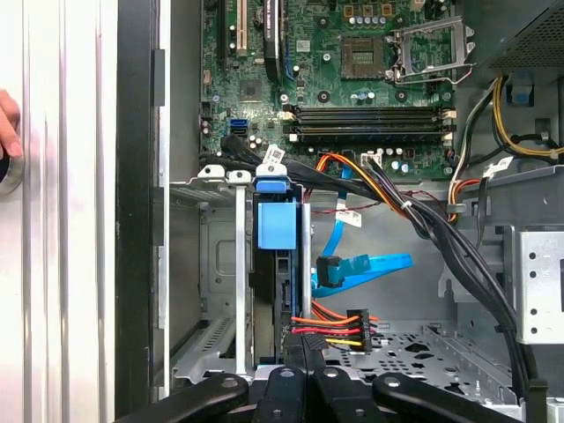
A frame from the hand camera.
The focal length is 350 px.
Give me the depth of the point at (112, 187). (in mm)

~364 mm

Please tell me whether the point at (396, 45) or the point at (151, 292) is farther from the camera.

the point at (396, 45)

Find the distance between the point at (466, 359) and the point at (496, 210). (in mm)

~113 mm

